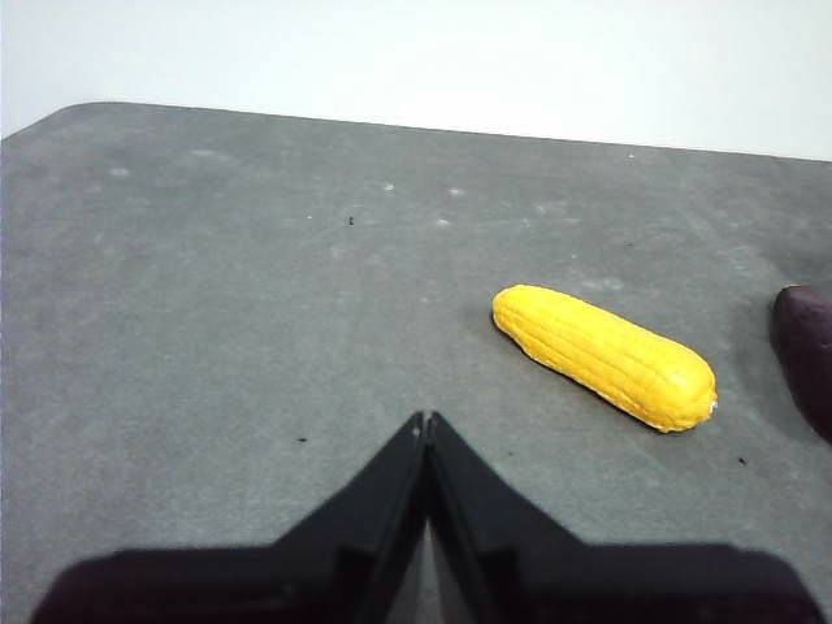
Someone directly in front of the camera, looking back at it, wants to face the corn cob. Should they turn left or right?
Left.

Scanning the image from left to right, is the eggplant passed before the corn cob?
No.

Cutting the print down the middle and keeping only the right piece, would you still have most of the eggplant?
Yes.

